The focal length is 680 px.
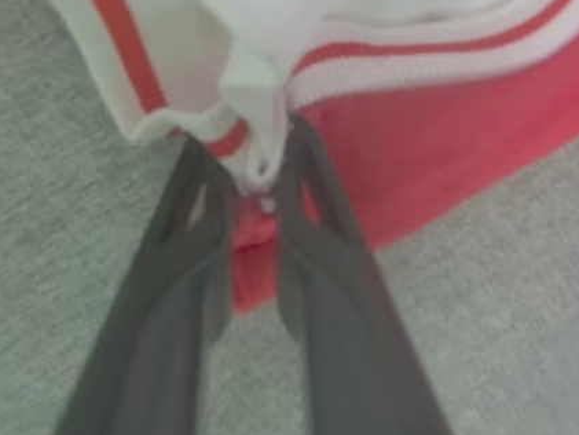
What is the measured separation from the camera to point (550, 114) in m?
0.122

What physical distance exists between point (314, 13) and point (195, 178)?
0.033m

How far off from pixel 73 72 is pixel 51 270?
34mm

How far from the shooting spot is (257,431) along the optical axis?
0.141m

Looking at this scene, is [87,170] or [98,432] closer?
[98,432]

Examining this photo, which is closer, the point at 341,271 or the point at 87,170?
the point at 341,271

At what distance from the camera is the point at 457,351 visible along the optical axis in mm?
143

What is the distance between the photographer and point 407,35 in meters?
0.109

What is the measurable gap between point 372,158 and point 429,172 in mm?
12

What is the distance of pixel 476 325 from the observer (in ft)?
0.463

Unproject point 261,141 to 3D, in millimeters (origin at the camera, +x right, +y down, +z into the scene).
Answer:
(-4, -11, 99)

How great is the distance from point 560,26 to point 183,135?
0.218 feet

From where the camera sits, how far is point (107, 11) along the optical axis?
9.9 centimetres

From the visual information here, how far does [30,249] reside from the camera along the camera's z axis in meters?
0.114

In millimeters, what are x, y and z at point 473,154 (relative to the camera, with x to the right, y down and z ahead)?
(33, -12, 123)

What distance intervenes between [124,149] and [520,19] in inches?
2.73

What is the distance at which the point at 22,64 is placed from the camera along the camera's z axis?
0.330 feet

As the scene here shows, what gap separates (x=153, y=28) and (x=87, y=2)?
0.035 feet

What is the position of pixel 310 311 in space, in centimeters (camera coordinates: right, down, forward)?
(0.2, 1.0, 7.7)

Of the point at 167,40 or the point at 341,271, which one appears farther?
the point at 167,40

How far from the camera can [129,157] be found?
11.0cm
